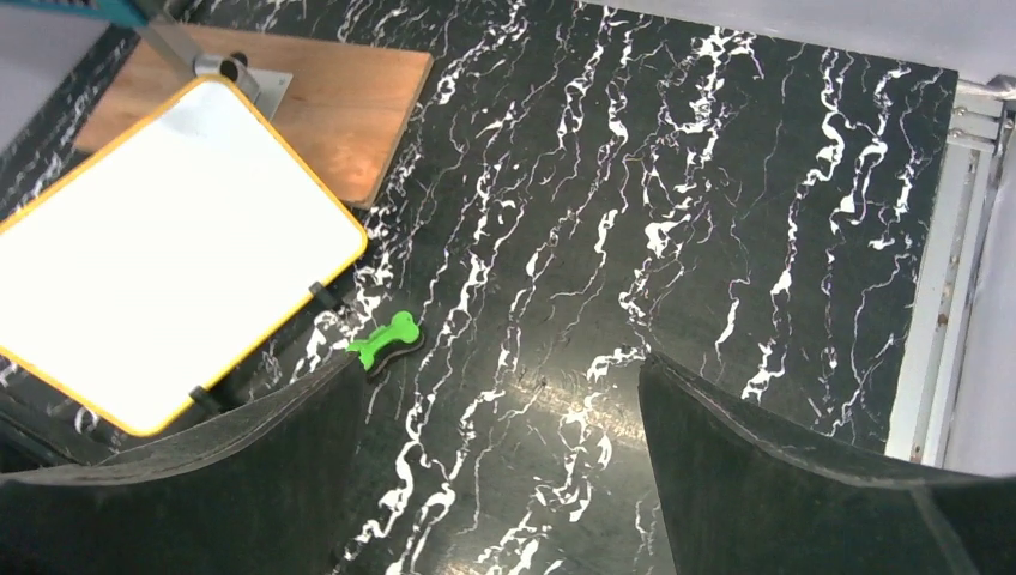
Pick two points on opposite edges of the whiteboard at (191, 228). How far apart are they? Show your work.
Actual size ~ 29.7 cm
Edge pixels: (31, 371), (286, 146)
Size in pixels = sqrt((286 - 31)**2 + (371 - 146)**2) = 340 px
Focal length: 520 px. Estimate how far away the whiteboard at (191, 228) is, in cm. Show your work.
Distance from the camera = focal length * actual size / size in pixels = 520 * 29.7 / 340 = 45.4 cm
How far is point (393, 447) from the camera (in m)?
0.490
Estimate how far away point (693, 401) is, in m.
0.104
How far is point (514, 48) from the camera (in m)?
0.646
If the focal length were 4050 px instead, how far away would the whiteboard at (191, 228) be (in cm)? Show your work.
Distance from the camera = focal length * actual size / size in pixels = 4050 * 29.7 / 340 = 353.8 cm
